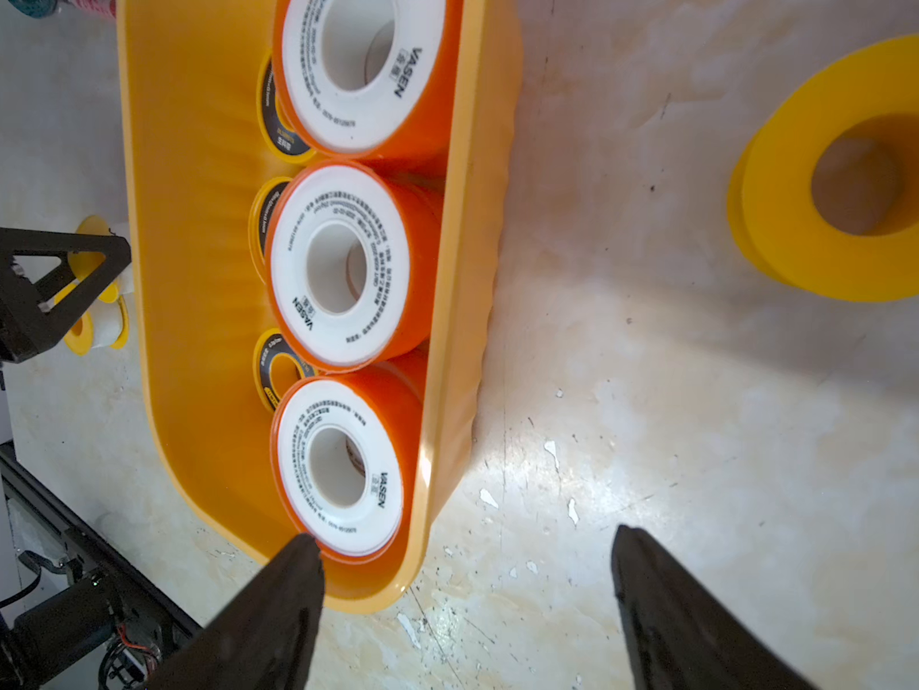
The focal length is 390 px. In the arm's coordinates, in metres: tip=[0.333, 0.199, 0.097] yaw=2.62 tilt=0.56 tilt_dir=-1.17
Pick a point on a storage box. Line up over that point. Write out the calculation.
Storage box: at (181, 240)
Spot straight below the gripper: (558, 434)
Error right in the picture ≈ -0.176 m
Error up in the picture ≈ 0.079 m
Picture right, in the arm's axes = (cos(yaw), sin(yaw)) = (cos(2.62), sin(2.62)) = (-0.867, 0.498)
Picture up, in the arm's axes = (-sin(yaw), cos(yaw)) = (-0.498, -0.867)
Move = error right * picture right + error up * picture up = -0.176 * (-0.867, 0.498) + 0.079 * (-0.498, -0.867) = (0.113, -0.156) m
New position = tip + move = (0.333, 0.199) + (0.113, -0.156) = (0.446, 0.043) m
Distance to move = sqrt(0.113^2 + (-0.156)^2) = 0.193 m
Lined up to begin with (within 0.02 m)? 0.193 >= 0.02, so no
